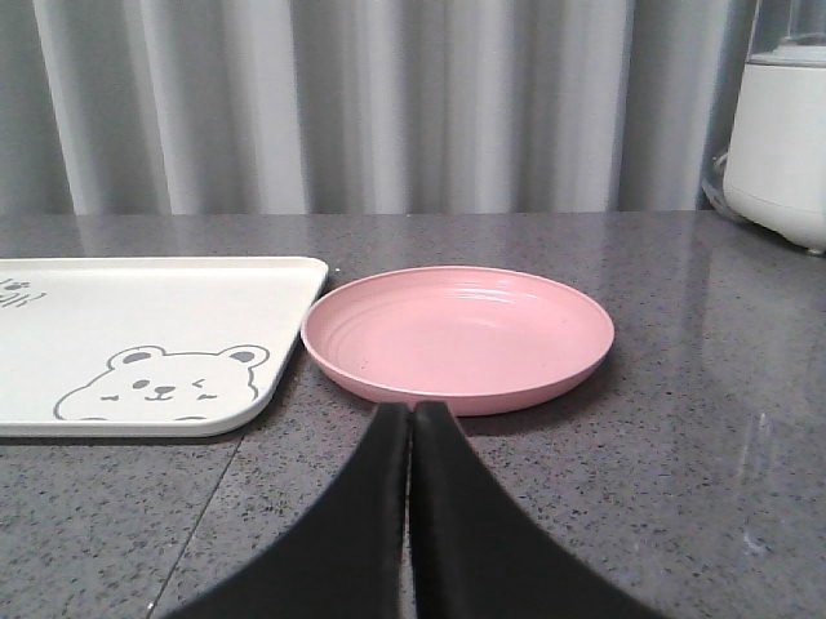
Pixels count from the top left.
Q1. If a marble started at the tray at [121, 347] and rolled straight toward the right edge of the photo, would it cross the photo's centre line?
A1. yes

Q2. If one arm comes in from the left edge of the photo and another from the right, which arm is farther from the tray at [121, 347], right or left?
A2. right

